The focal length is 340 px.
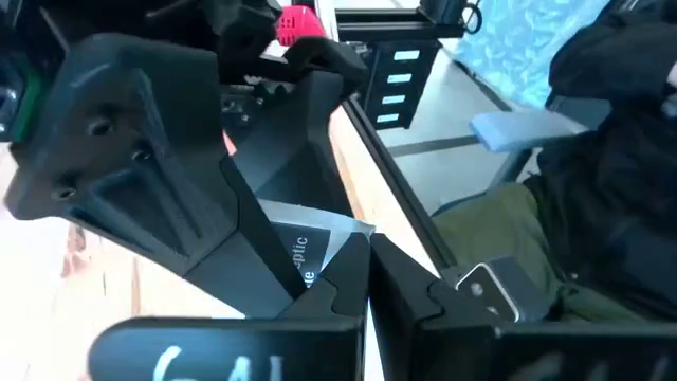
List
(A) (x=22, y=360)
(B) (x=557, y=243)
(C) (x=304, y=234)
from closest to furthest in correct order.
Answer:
(C) (x=304, y=234) < (A) (x=22, y=360) < (B) (x=557, y=243)

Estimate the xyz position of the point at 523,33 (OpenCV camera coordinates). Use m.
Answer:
(1.103, -0.974, 2.056)

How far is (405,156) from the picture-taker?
167.7 cm

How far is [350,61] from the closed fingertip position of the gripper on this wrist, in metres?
0.087

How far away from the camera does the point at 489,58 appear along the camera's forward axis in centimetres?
235.1

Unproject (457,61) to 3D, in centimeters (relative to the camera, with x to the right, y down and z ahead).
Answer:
(87.5, -99.3, 256.1)

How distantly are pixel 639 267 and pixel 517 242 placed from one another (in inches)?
5.55

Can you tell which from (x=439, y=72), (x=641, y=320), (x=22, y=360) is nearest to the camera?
(x=22, y=360)

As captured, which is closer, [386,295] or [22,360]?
[386,295]

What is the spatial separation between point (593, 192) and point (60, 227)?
63.0 centimetres

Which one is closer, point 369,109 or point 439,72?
point 369,109

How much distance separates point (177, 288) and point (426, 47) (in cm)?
52.8

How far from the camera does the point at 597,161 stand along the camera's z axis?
1.677 feet

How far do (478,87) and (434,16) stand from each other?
1896 mm

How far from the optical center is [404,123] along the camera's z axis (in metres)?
0.675

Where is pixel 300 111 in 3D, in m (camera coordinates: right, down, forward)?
(-0.015, -0.030, 0.125)

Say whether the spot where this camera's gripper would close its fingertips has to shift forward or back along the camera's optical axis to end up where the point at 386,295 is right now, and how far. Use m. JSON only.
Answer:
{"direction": "back", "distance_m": 0.030}

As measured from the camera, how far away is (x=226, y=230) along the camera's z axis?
86 mm

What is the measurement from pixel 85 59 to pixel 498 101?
2.433 meters

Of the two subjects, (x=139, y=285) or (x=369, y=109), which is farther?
(x=369, y=109)

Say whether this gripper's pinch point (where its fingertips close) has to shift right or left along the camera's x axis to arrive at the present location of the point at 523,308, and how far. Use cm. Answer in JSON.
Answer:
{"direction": "right", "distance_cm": 9.8}

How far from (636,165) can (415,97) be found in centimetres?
34.8

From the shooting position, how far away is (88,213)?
89mm

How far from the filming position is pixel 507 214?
0.539 meters

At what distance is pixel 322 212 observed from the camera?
0.111 m

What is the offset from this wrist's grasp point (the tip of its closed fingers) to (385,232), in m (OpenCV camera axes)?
(0.028, 0.014, 0.186)

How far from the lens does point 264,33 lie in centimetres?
13.3
